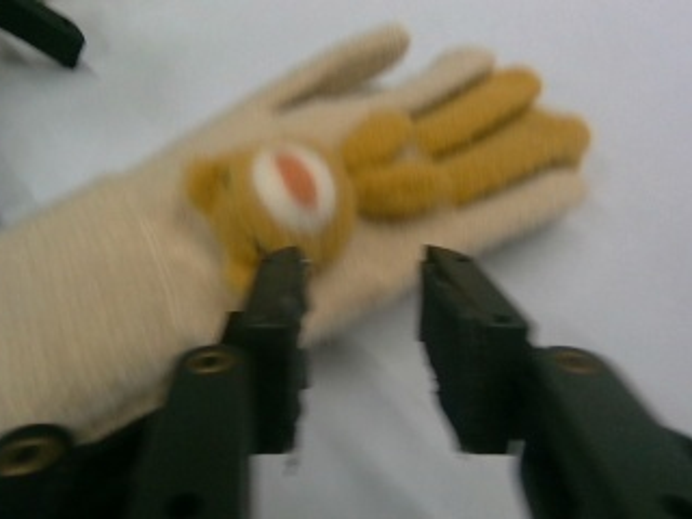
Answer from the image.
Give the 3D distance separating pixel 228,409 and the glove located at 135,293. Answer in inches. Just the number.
3.2

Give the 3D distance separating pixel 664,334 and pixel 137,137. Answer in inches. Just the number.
8.5

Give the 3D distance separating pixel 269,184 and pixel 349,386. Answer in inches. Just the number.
2.7

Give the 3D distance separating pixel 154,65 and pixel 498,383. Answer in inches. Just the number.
8.9

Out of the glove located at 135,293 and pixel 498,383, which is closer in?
pixel 498,383

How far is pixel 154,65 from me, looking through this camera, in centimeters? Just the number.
22.9

